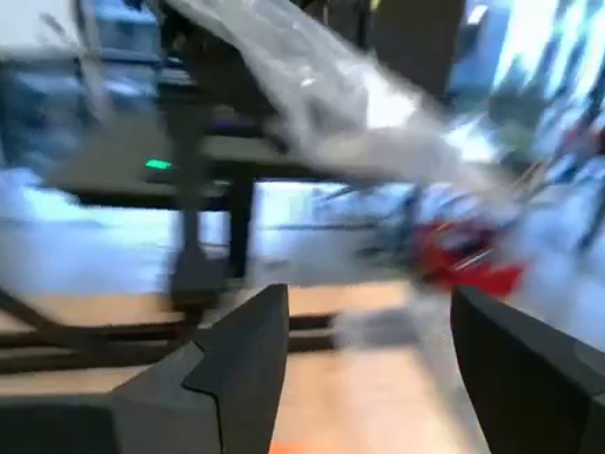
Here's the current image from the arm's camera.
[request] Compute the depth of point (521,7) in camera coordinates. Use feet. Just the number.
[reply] 11.2
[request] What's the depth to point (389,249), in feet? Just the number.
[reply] 9.4
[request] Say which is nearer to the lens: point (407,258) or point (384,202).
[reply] point (407,258)
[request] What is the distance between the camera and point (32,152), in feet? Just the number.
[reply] 9.9
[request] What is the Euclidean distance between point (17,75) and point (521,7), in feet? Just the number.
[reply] 11.8
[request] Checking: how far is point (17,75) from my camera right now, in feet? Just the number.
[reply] 9.1
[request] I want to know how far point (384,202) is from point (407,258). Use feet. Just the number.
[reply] 2.7
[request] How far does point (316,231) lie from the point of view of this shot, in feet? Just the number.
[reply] 9.9
